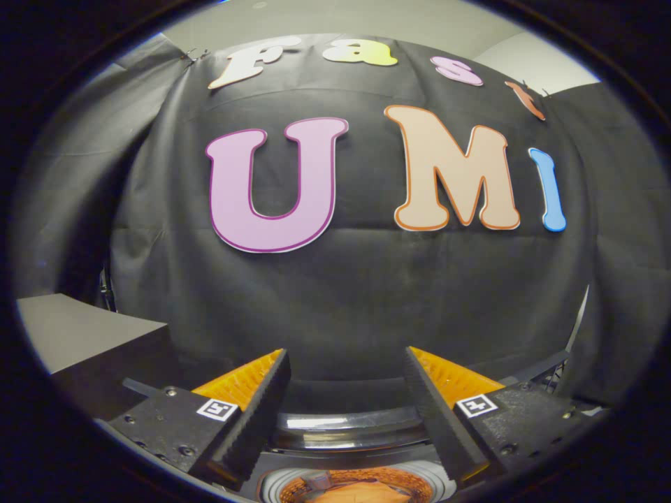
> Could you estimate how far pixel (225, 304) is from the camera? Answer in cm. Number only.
40.9
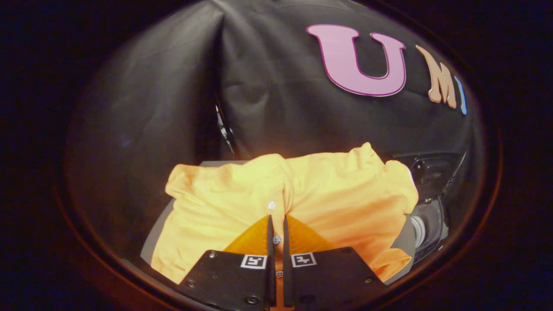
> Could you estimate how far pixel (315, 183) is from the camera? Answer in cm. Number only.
16.8
